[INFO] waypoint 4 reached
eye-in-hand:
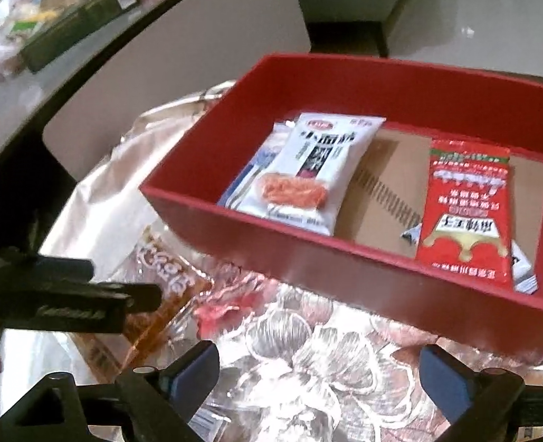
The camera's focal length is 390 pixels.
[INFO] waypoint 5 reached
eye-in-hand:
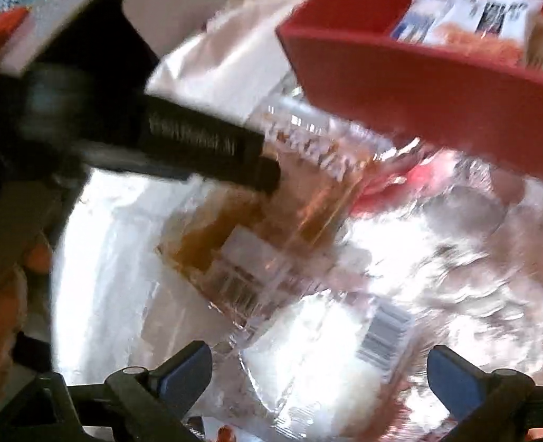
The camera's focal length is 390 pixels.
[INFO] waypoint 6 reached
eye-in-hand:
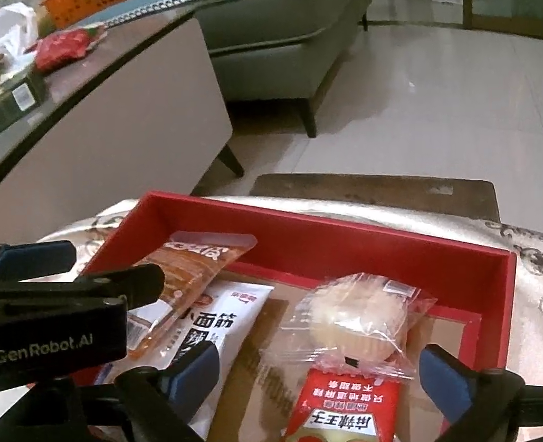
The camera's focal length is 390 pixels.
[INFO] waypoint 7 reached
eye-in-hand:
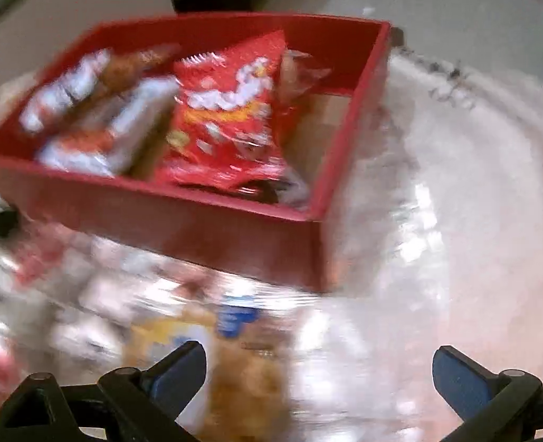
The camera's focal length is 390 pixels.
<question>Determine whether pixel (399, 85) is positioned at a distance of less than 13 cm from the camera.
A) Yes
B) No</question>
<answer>B) No</answer>
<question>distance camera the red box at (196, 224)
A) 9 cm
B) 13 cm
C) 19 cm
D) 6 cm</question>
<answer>C) 19 cm</answer>
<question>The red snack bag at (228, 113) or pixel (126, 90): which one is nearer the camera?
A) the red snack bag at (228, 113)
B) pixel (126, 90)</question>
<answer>A) the red snack bag at (228, 113)</answer>
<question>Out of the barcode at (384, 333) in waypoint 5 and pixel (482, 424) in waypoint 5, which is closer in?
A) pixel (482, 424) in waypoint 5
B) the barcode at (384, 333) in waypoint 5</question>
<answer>A) pixel (482, 424) in waypoint 5</answer>
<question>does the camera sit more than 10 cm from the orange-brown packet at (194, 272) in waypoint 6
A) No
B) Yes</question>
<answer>B) Yes</answer>
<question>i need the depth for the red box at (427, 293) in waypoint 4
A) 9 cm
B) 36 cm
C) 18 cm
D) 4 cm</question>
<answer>C) 18 cm</answer>
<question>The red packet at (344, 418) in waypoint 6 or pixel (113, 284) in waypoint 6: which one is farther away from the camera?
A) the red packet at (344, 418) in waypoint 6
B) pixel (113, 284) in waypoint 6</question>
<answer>A) the red packet at (344, 418) in waypoint 6</answer>
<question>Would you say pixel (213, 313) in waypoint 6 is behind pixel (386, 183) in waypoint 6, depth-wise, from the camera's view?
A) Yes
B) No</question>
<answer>B) No</answer>
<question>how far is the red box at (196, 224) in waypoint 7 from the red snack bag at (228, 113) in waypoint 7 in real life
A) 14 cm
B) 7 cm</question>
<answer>B) 7 cm</answer>
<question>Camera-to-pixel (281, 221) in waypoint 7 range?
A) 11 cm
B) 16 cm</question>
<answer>B) 16 cm</answer>
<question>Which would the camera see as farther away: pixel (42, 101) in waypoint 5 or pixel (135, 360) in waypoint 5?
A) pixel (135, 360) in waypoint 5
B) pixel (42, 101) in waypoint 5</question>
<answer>A) pixel (135, 360) in waypoint 5</answer>
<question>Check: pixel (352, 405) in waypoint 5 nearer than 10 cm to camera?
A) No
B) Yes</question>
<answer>A) No</answer>
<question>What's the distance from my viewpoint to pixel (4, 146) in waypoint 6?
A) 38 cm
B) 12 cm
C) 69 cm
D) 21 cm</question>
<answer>A) 38 cm</answer>
